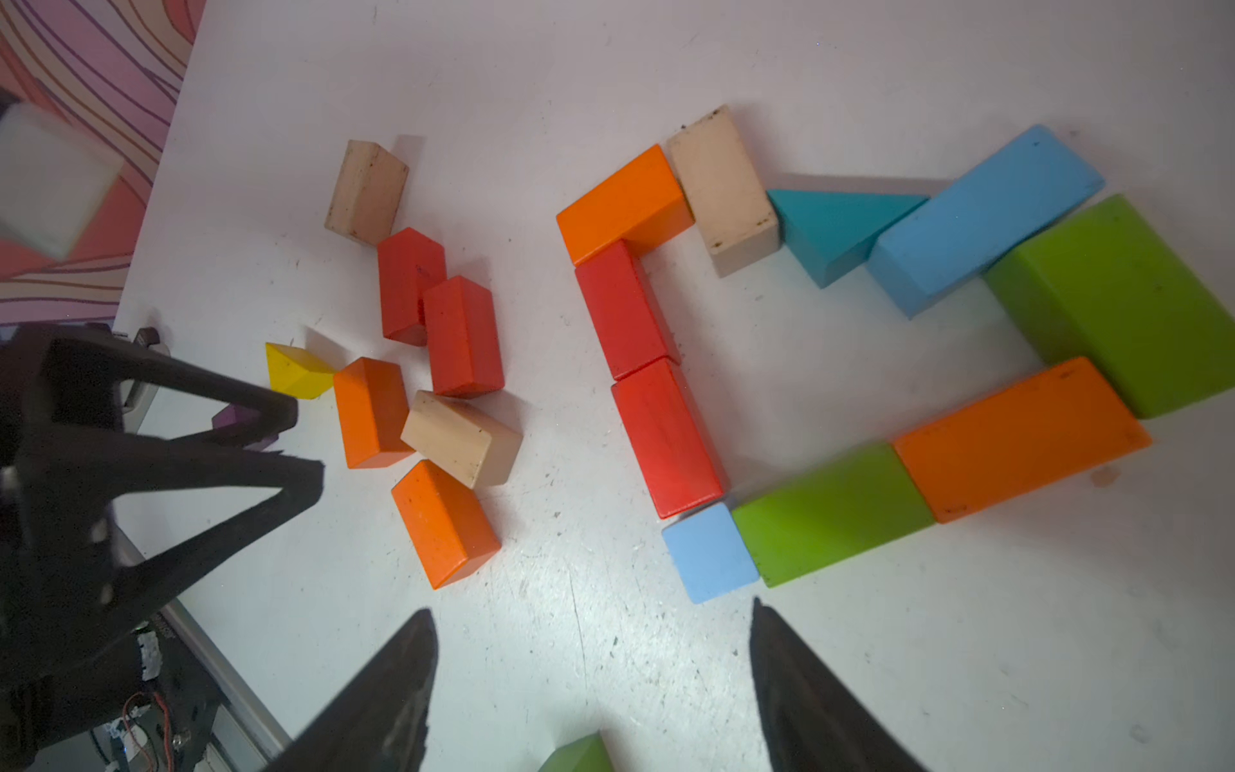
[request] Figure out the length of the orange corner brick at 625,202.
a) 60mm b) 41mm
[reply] a) 60mm
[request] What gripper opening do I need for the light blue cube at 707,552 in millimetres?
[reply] 29mm
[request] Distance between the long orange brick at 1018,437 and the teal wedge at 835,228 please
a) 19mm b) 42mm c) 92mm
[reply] c) 92mm
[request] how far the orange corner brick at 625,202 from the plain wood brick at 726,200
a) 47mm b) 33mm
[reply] a) 47mm
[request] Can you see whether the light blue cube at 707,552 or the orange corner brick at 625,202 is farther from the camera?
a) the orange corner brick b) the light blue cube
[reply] a) the orange corner brick
